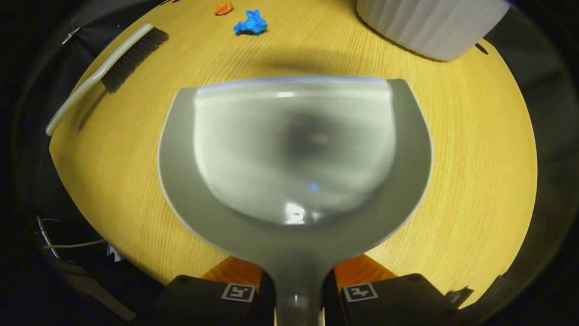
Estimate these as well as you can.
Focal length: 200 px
Operator: quick q: the spot at pixel [412, 163] under 30 cm from the cam?
A) Yes B) No
Robot: A)
Operator: Can you tell if the blue scrap at pixel [250, 24] is more than 12 cm away from the camera?
A) Yes B) No
Robot: A)
Operator: Is the distance from the camera to the spot at pixel [343, 37] greater than the distance to the grey dustpan at pixel [296, 156]?
A) Yes B) No
Robot: A)
